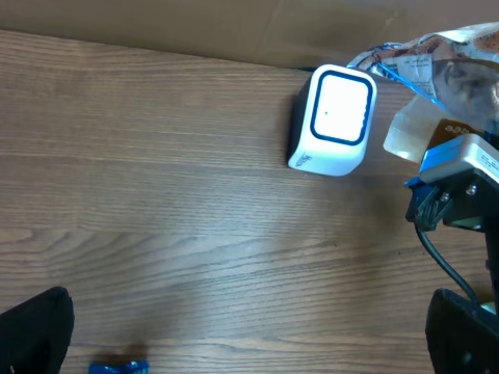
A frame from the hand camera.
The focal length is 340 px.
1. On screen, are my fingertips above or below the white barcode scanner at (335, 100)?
below
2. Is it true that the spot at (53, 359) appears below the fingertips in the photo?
yes
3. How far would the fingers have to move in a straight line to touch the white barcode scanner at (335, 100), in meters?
about 0.37 m
